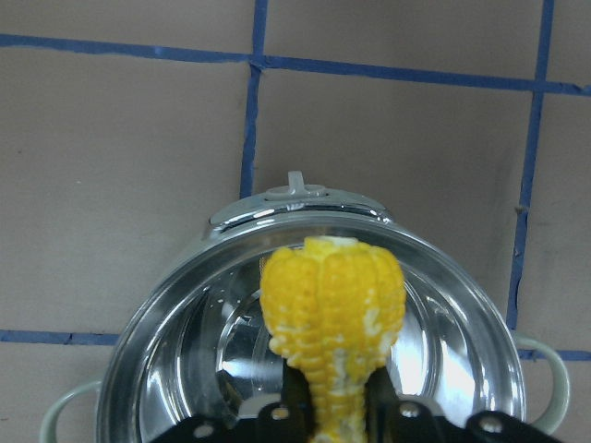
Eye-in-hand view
Work out how far the spot at pixel (x=383, y=317) is from the camera's viewpoint. Round it. Reply in plain English.
Answer: 13 cm, roughly.
Is it the spot at pixel (x=84, y=389) or the spot at pixel (x=484, y=286) that's closer to the camera? Reply in plain English.
Answer: the spot at pixel (x=84, y=389)
Does the camera see the spot at pixel (x=497, y=329) from a shorter distance than the spot at pixel (x=38, y=312)? Return a boolean.
Answer: true
Which lies at the greater depth: the spot at pixel (x=310, y=286) or the spot at pixel (x=371, y=181)? Reply in plain English.
Answer: I think the spot at pixel (x=371, y=181).
what is distance between the spot at pixel (x=371, y=181) and the spot at pixel (x=383, y=317)
Round it. Reply in plain English.
Answer: 24 cm
